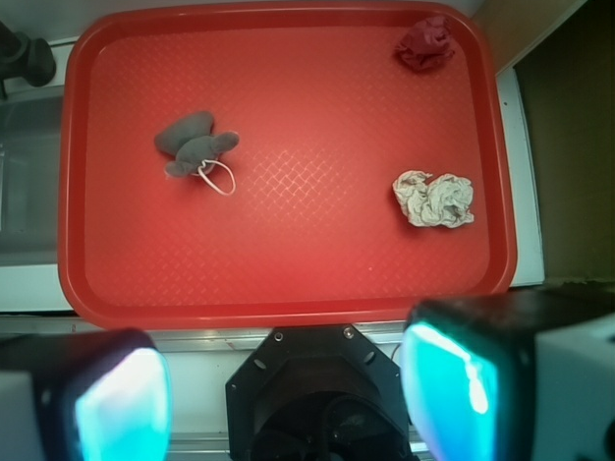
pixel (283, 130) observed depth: 29.2 centimeters
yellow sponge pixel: Not visible
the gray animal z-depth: 24.1 centimeters
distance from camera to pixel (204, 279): 27.5 centimeters
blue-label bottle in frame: No
